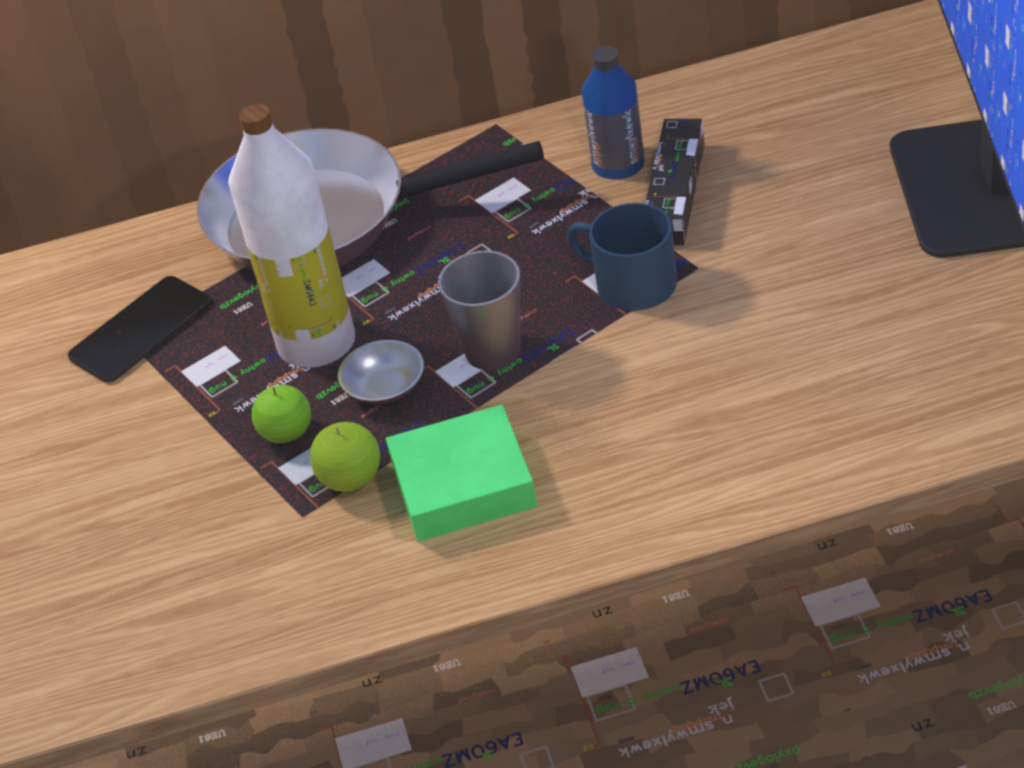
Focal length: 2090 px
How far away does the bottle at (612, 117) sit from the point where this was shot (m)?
About 2.36 m
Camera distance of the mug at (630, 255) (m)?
About 2.20 m
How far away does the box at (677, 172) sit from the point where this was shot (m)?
About 2.35 m
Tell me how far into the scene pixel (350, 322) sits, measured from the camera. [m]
About 2.27 m
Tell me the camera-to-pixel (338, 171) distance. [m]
About 2.50 m
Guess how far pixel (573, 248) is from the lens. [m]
About 2.29 m
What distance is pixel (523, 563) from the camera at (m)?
About 2.02 m
